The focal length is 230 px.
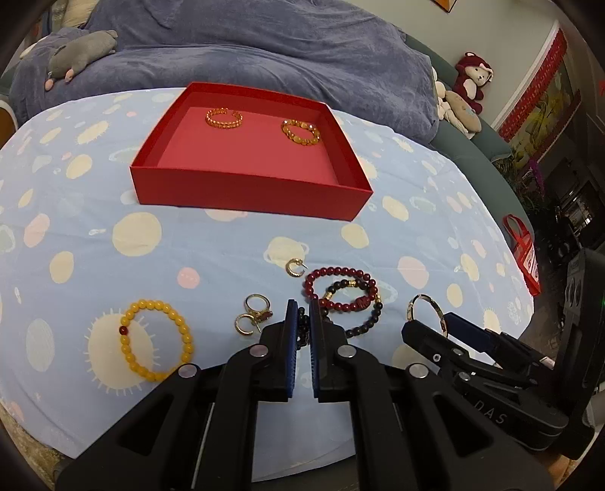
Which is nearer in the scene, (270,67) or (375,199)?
(375,199)

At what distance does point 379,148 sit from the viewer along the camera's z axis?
42.5 centimetres

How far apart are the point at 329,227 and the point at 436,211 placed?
0.239 metres

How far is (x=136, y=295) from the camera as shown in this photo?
0.148 metres

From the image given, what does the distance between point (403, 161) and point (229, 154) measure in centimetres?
34.7

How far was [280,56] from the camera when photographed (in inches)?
32.33

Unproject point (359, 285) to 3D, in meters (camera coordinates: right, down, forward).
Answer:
(0.055, 0.040, 0.221)

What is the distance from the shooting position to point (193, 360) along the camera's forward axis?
0.459 feet

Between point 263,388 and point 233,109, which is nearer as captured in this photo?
point 263,388

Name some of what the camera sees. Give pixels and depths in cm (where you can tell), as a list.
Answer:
- yellow bead bracelet (124, 346)
- black bead bracelet (373, 321)
- red box (242, 189): 20.3 cm
- red bead bracelet (340, 270)
- amber bracelet (301, 132)
- hoop earring (293, 267)

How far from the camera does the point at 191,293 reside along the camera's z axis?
167 mm

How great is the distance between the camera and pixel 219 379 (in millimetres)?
69

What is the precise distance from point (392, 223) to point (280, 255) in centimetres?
16.8

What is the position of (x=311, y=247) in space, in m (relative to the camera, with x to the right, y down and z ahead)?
(0.008, 0.003, 0.230)

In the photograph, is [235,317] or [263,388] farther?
[235,317]

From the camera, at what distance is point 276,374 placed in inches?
2.80

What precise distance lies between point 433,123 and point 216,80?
1142mm

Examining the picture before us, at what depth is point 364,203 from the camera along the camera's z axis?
9.53 inches
